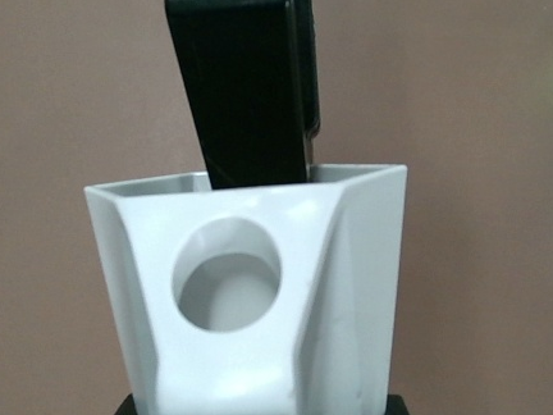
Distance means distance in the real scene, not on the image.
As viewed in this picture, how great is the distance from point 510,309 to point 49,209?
54.1 centimetres

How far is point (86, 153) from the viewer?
59.5 centimetres

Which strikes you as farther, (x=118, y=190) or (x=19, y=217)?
(x=19, y=217)

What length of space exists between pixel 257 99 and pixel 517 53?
0.630 metres

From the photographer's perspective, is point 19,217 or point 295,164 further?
point 19,217

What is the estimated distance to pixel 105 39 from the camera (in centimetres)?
64.6

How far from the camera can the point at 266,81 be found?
15.8 centimetres

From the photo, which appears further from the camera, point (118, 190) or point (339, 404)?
point (118, 190)

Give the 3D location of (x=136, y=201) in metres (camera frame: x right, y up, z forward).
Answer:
(-0.028, 0.001, 0.102)

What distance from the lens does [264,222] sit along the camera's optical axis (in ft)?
0.329

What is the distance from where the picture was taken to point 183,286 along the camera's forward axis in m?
0.102

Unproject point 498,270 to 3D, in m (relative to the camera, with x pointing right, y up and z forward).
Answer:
(0.262, -0.075, 0.571)

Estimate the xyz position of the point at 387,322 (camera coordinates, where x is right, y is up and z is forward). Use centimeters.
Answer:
(2.8, -2.8, 12.0)

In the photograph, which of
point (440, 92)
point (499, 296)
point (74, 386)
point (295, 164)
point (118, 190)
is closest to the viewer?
point (118, 190)

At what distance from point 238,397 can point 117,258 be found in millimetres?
39

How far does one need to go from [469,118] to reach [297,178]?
1.725 feet

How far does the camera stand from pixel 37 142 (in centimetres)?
59.7

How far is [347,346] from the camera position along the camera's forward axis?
0.363 ft

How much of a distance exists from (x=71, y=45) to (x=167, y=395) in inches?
25.13

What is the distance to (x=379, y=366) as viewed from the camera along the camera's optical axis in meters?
0.122

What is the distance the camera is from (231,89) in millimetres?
160

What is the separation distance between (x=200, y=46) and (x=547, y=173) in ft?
1.928

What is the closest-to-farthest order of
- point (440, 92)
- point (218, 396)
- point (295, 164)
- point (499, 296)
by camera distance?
point (218, 396) < point (295, 164) < point (499, 296) < point (440, 92)
